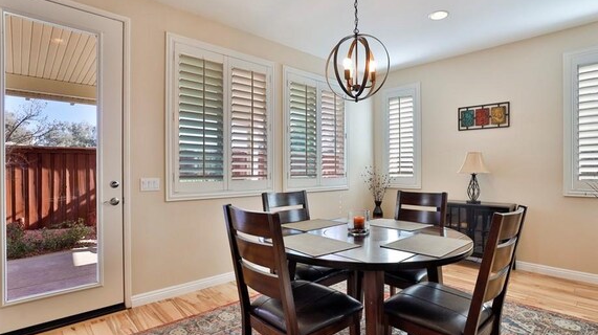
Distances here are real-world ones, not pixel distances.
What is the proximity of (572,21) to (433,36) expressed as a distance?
4.26 feet

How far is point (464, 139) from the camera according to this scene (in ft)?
13.6

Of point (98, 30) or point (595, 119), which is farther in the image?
point (595, 119)

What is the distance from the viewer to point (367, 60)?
2.11 metres

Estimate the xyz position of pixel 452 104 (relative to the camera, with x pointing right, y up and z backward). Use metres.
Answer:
(2.03, 0.83, -4.24)

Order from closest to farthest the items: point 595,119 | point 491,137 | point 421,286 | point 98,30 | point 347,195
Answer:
point 421,286 → point 98,30 → point 595,119 → point 491,137 → point 347,195

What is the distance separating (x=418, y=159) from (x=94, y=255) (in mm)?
3899

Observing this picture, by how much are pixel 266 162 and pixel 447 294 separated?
2440 millimetres

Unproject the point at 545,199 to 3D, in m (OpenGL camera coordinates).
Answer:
(2.70, -0.35, -3.47)

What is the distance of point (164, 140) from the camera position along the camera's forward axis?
2992 mm

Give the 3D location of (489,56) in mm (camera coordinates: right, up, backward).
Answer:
(2316, 1351, -3916)

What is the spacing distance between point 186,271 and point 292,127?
6.41ft

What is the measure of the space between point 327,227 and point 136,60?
83.8 inches

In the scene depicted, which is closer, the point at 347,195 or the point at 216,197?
the point at 216,197

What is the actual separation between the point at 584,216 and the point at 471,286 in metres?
1.39

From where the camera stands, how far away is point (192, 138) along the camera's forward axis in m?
3.14

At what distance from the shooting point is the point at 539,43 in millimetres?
3528

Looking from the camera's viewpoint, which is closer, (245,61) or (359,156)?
(245,61)

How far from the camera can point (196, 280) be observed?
126 inches

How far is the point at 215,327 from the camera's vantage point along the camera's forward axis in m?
2.43

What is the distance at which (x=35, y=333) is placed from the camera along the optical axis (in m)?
2.35

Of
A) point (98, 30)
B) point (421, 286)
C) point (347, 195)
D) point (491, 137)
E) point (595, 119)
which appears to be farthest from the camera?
point (347, 195)

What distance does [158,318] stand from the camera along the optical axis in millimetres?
2593
